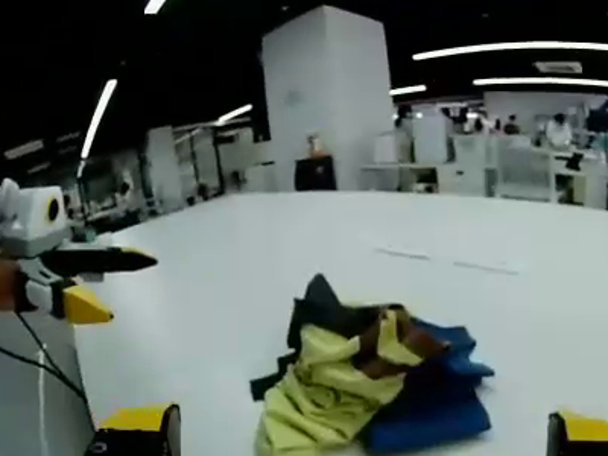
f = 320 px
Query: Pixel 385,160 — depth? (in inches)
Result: That's 109.1 in.
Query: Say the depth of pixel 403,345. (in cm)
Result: Looks like 22.3 cm.
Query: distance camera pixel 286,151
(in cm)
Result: Somewhere near 352.6 cm.
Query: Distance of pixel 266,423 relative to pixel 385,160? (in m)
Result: It's about 2.773 m.
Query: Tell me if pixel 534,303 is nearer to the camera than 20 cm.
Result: No
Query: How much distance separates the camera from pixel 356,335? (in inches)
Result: That's 9.5 in.
